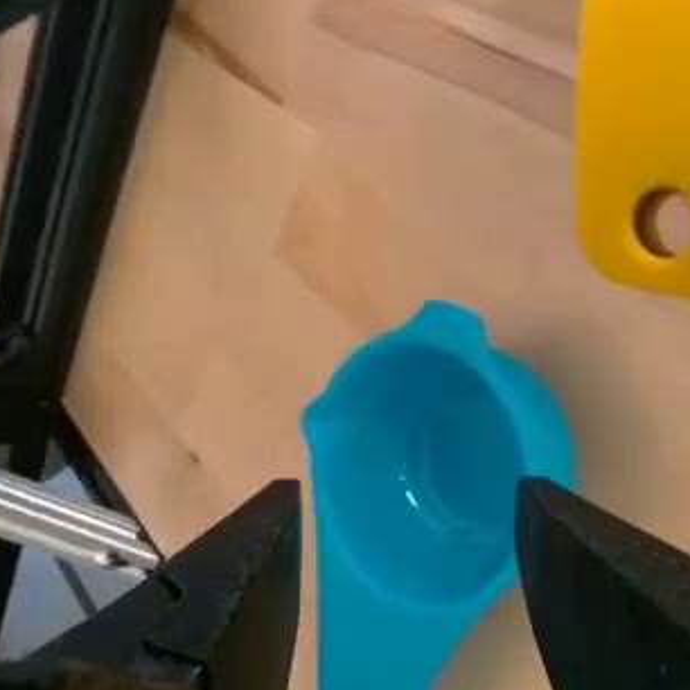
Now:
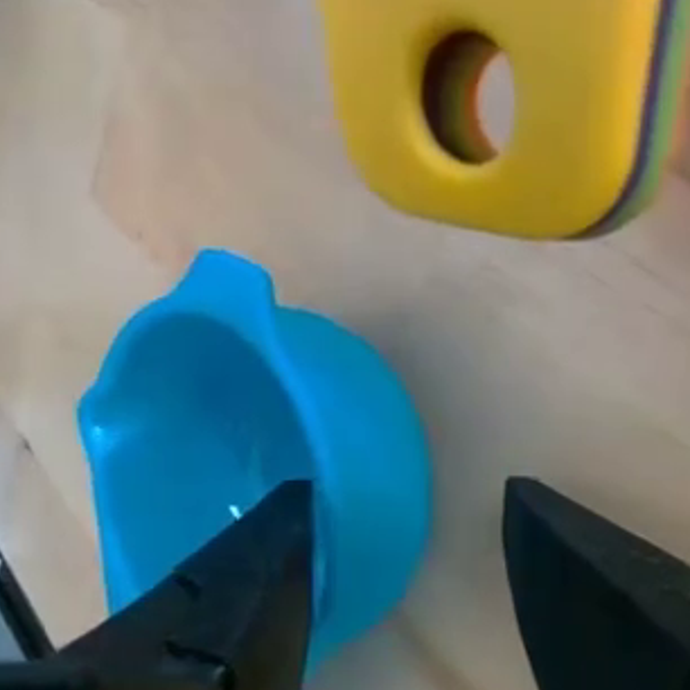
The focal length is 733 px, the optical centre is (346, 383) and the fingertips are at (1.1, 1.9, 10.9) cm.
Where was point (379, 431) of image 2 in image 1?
[554, 425]
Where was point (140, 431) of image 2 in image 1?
[357, 431]
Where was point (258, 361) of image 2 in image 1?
[474, 380]
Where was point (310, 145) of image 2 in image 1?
[474, 228]
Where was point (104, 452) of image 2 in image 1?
[328, 446]
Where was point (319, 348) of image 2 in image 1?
[513, 365]
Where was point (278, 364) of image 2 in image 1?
[492, 382]
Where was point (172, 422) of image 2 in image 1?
[383, 425]
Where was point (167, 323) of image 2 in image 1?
[396, 350]
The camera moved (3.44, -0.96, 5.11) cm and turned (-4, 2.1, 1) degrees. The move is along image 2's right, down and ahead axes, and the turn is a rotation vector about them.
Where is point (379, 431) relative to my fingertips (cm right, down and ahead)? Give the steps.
Match in image 1: (554, 425)
Lens distortion: small
Corrected for the turn = (554, 425) rotated by (4, -2.1, -1) degrees = (525, 370)
Shift in x = 525 - 379 = 146 px
Pixels from centre = 525 - 346 = 179 px
Depth = (focal length · move right - pixels from centre · move ahead) / shift = (733 · 3.44 - 179 · 5.11) / 146 = (2521.52 - 914.69) / 146 = 1606.83 / 146 = 11.0 cm
Right of the camera = (x - centre x) · depth / focal length = (379 - 346) · 11.0 / 733 = 0.5 cm
Down from the camera = (y - centre y) · depth / focal length = (431 - 383) · 11.0 / 733 = 0.7 cm
Offset = (right, down, depth) - fingertips = (0.5, 0.7, 11.0) - (1.1, 1.9, 10.9) = (-0.6, -1.2, 0.1) cm
Would closing now pinch that exact spot? maybe
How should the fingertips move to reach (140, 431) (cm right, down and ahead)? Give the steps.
Match in image 1: (357, 431)
Lens distortion: small
Corrected for the turn = (357, 431) rotated by (4, -2.1, -1) degrees = (331, 380)
Shift in x = 331 - 140 = 191 px
Pixels from centre = 331 - 346 = -15 px
Depth = (focal length · move right - pixels from centre · move ahead) / shift = (733 · 3.44 - (-15) · 5.11) / 191 = (2521.52 - (-76.65)) / 191 = 2598.17 / 191 = 13.6 cm
Right of the camera = (x - centre x) · depth / focal length = (140 - 346) · 13.6 / 733 = -3.8 cm
Down from the camera = (y - centre y) · depth / focal length = (431 - 383) · 13.6 / 733 = 0.9 cm
Offset = (right, down, depth) - fingertips = (-3.8, 0.9, 13.6) - (1.1, 1.9, 10.9) = (-4.9, -1.0, 2.7) cm
Would closing now pinch that exact spot? no
